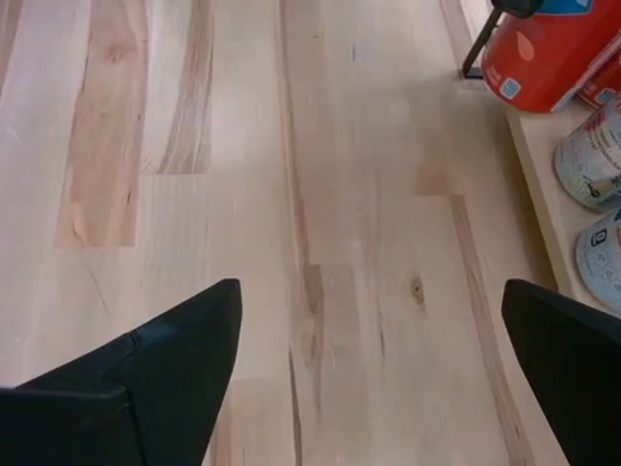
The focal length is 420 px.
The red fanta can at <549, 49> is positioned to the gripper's right.
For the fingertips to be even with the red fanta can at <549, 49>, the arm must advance 0.17 m.
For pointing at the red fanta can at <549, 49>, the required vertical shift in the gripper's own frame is up.
